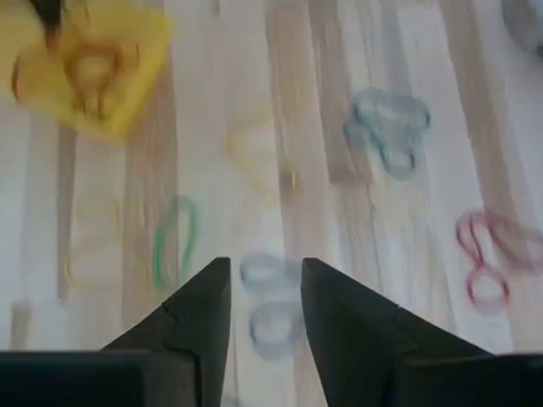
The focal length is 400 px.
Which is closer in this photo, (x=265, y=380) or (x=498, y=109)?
(x=265, y=380)

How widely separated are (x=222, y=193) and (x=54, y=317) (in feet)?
0.555

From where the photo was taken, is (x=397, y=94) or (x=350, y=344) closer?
(x=350, y=344)

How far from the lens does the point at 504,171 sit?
369mm

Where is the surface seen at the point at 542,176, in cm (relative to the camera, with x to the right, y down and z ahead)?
(23.7, -2.4, 37.1)

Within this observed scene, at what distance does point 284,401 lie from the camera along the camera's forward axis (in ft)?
0.984

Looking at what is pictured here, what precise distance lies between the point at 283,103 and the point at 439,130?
0.143m

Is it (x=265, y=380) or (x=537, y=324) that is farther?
(x=537, y=324)

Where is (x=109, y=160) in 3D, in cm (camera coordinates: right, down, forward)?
(-14.2, -3.8, 33.5)

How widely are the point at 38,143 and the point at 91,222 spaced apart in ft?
0.297

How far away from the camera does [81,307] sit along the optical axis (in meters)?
0.301

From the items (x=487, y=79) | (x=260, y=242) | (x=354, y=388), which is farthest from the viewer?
(x=487, y=79)

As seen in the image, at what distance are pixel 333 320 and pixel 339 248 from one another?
0.255m

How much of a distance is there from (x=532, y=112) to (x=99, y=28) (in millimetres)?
408

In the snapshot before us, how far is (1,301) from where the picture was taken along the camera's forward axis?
0.295 meters

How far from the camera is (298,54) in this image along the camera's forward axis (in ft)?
1.249

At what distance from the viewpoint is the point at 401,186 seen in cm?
35.6

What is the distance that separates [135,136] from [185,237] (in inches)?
4.04

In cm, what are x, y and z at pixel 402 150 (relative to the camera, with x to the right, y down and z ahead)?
(11.5, -4.8, 36.5)

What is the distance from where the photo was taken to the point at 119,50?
35.7cm

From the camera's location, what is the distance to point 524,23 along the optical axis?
0.395 metres

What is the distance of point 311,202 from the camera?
1.128ft

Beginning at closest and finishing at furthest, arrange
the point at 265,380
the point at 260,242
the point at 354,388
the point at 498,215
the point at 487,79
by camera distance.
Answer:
the point at 354,388 → the point at 265,380 → the point at 260,242 → the point at 498,215 → the point at 487,79
